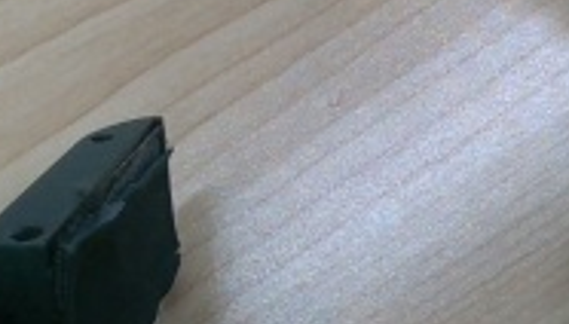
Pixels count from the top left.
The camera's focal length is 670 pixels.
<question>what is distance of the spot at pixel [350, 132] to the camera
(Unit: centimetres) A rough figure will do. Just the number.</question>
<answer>12</answer>
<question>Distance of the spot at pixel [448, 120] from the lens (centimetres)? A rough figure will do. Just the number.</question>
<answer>12</answer>
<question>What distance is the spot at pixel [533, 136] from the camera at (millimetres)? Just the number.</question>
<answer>113</answer>
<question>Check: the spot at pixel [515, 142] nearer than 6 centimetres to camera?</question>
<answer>Nope</answer>
